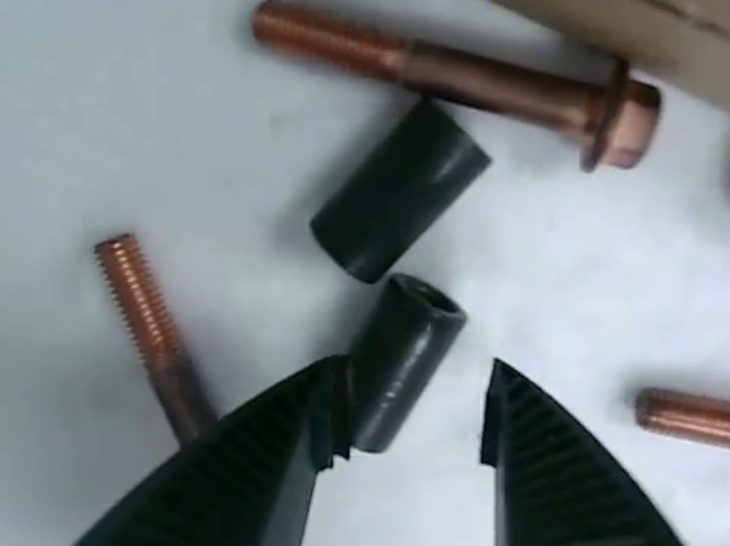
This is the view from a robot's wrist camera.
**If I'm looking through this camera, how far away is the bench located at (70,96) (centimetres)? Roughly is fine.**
Maybe 15 cm.

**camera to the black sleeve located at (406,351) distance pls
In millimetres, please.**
Around 136 mm.

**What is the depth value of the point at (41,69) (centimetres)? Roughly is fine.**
It's 15 cm away.

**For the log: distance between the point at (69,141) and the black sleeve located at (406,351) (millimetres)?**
They're about 83 mm apart.

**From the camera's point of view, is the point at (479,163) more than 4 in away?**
yes

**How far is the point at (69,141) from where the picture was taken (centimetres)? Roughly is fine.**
Maybe 15 cm.

